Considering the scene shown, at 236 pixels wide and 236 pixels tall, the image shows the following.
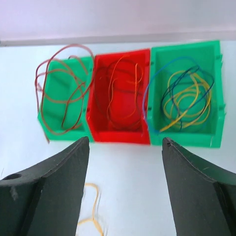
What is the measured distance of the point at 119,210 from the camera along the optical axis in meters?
0.378

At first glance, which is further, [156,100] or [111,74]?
[111,74]

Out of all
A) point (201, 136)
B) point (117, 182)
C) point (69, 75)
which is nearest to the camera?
point (201, 136)

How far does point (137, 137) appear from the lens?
0.362 m

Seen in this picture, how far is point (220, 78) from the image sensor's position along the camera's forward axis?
0.988ft

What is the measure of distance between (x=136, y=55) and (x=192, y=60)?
107mm

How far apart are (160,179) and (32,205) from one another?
1.100 feet

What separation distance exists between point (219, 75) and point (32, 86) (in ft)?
1.625

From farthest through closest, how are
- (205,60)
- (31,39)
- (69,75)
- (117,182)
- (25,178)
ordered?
(31,39)
(69,75)
(117,182)
(205,60)
(25,178)

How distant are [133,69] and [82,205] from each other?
0.309 meters

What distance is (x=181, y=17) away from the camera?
0.408 m

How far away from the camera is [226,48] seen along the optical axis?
0.389 metres

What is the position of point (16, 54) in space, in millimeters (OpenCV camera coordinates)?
(-337, -211, 648)

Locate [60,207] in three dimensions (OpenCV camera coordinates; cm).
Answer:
(-2.6, 4.0, 8.7)

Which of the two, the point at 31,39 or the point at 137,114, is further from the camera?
the point at 31,39

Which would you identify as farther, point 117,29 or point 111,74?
point 117,29

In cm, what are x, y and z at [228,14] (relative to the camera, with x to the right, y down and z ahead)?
(22.1, -20.8, 37.1)

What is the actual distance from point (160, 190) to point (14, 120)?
0.447m

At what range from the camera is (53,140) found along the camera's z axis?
45.2cm

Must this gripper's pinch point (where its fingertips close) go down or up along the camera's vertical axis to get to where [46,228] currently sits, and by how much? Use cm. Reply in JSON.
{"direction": "down", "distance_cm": 2.5}

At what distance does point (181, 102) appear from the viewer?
387mm

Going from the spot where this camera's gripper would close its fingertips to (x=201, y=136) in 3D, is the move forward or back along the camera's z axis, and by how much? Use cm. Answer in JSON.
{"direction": "forward", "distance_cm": 16.8}

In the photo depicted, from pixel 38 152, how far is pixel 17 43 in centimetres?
41.2

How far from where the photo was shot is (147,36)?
48.9 centimetres

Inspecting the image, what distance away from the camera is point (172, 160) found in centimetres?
11.4

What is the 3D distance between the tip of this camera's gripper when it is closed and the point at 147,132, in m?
0.202

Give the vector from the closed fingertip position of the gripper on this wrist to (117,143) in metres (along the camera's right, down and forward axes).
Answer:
(-0.007, 0.034, 0.242)
